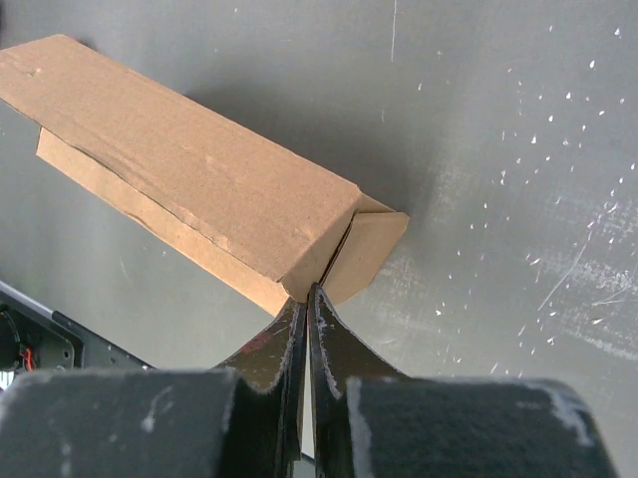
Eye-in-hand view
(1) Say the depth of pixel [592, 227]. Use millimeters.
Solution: 185 millimeters
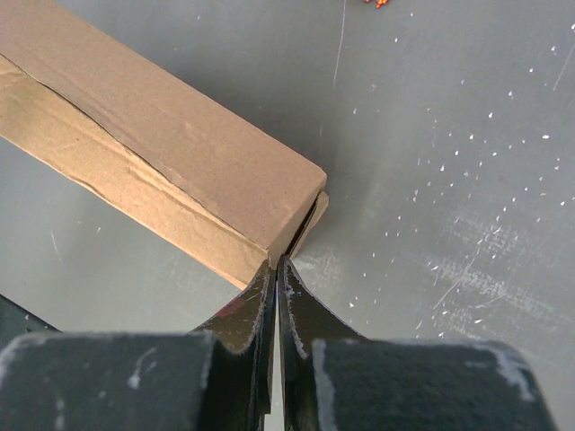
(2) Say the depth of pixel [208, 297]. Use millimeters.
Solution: 261 millimeters
